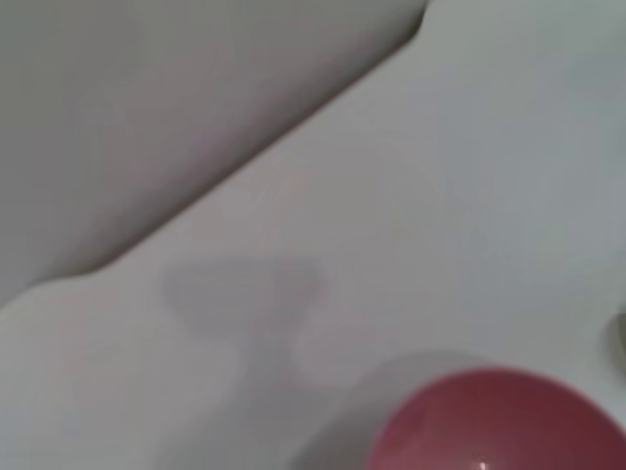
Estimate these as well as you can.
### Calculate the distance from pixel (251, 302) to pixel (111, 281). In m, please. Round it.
About 0.10m, straight-line.

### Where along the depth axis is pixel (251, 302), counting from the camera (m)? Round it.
Looks like 0.41m.

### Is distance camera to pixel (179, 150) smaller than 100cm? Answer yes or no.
yes

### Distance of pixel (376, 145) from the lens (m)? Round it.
Its depth is about 0.46m.

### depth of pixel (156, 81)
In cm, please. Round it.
37cm.

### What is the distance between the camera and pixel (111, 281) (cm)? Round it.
Estimated at 42cm.

